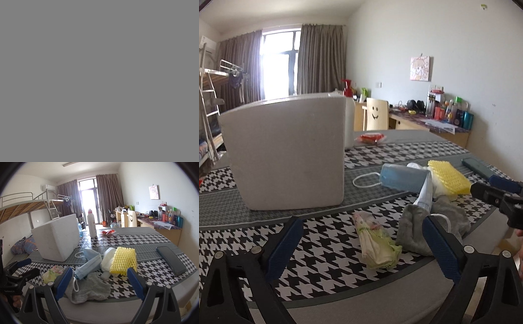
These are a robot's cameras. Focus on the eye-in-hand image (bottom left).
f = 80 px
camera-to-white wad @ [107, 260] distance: 0.228m.
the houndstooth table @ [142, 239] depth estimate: 0.366m.
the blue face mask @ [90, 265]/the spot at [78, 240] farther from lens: The spot at [78, 240].
